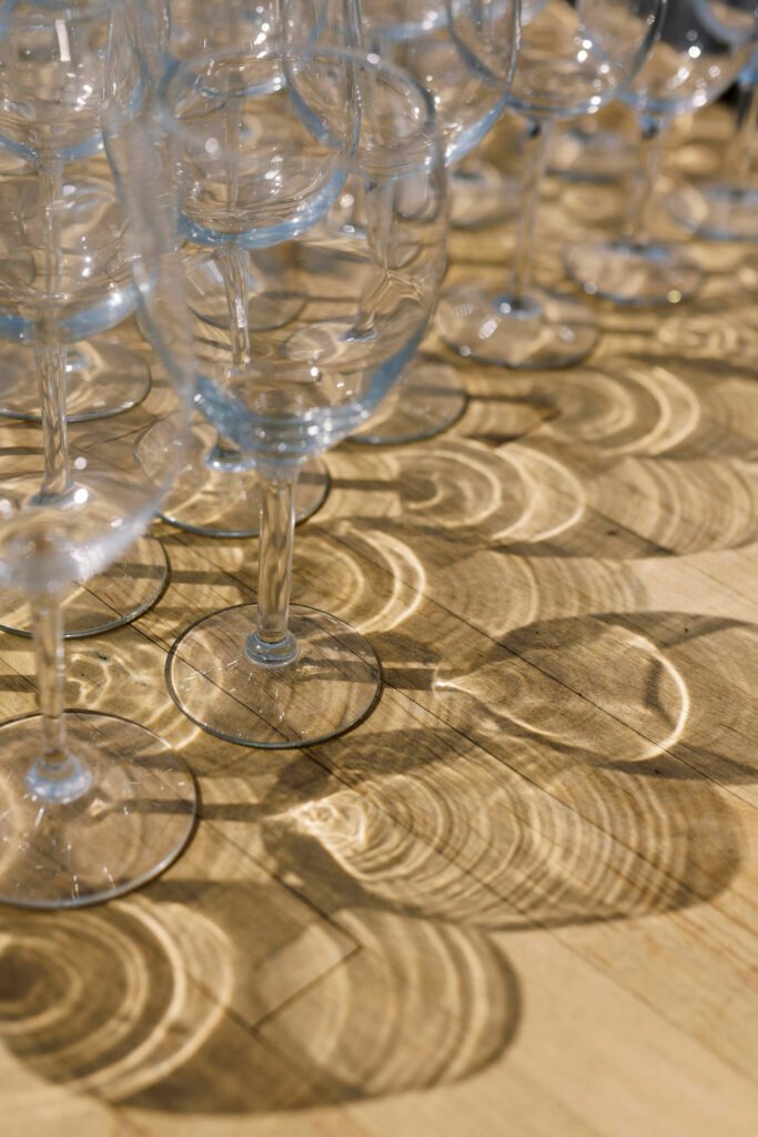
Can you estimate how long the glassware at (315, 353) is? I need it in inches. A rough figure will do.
approx. 8 inches

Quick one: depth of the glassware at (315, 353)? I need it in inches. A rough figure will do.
approx. 27 inches

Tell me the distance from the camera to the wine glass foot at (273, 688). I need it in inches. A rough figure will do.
approx. 29 inches

